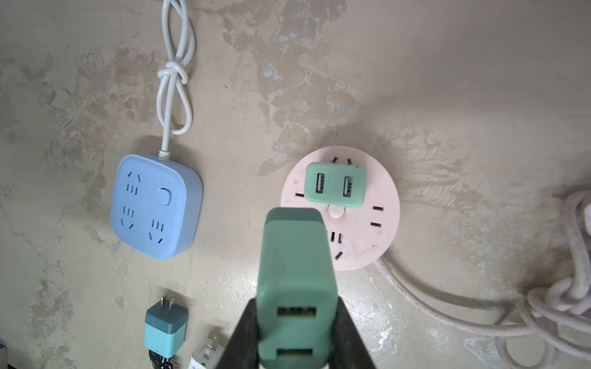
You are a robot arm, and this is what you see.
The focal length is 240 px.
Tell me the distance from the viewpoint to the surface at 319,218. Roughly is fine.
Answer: approx. 11 centimetres
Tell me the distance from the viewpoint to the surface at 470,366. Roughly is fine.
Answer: approx. 21 centimetres
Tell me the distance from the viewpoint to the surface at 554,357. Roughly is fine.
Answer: approx. 17 centimetres
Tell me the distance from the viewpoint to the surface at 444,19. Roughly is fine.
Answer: approx. 20 centimetres
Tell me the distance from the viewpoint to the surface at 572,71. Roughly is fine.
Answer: approx. 18 centimetres
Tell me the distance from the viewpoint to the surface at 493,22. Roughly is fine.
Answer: approx. 19 centimetres
